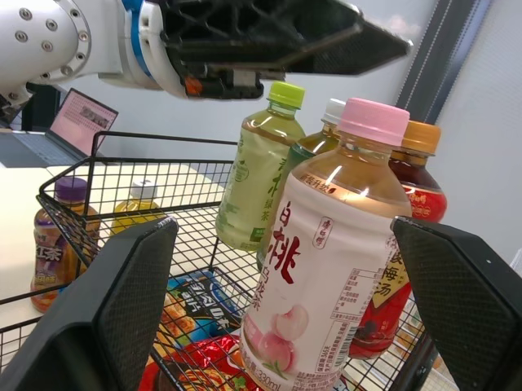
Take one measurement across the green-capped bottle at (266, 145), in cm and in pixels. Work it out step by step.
Real size ≈ 15.5 cm
Edges: (228, 244), (290, 85)
Size in the image = sqrt((290 - 228)^2 + (244 - 85)^2) = 171 px
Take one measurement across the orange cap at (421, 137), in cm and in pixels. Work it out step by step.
Real size ≈ 1.5 cm
Edges: (418, 150), (425, 123)
Size in the image = sqrt((425 - 418)^2 + (150 - 123)^2) = 28 px
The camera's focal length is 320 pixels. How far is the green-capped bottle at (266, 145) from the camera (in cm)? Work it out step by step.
Distance = focal length * real size / size in the image = 320 * 15.5 / 171 = 29.0 cm
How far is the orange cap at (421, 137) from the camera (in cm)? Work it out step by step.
Distance = focal length * real size / size in the image = 320 * 1.5 / 28 = 17.1 cm
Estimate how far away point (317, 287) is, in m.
0.15
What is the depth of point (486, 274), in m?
0.07
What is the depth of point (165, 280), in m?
0.09
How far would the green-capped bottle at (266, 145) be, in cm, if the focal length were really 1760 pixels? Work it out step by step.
Distance = focal length * real size / size in the image = 1760 * 15.5 / 171 = 159.5 cm
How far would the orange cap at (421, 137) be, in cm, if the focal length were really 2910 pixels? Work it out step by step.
Distance = focal length * real size / size in the image = 2910 * 1.5 / 28 = 155.9 cm
